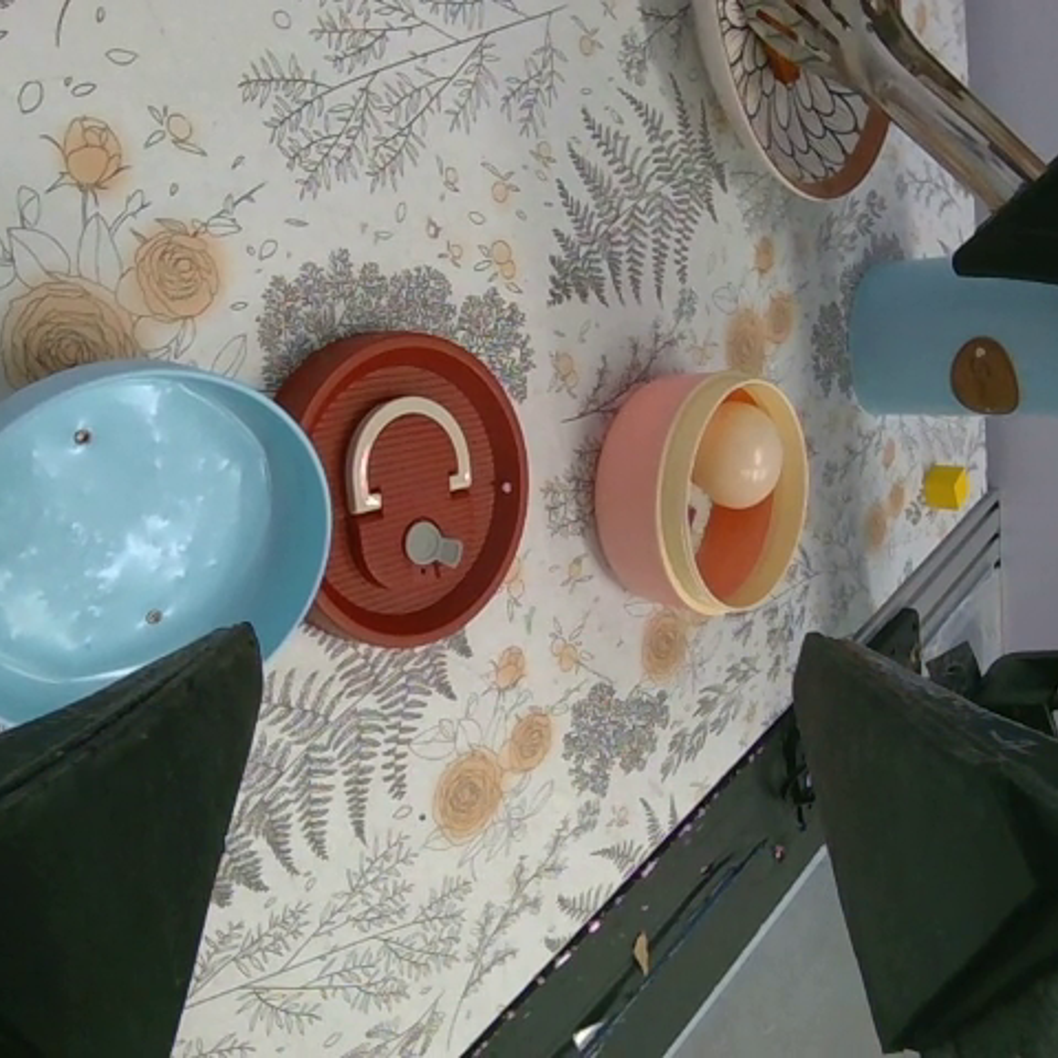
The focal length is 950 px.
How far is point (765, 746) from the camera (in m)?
0.596
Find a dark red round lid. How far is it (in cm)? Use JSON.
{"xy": [397, 402], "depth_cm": 33.6}
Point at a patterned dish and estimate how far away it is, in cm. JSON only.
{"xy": [807, 122], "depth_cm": 53.5}
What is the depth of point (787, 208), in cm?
55.2
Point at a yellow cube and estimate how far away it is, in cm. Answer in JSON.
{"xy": [948, 483], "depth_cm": 74.3}
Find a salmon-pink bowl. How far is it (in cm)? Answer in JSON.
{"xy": [748, 563], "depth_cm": 48.8}
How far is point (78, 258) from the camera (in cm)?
26.9
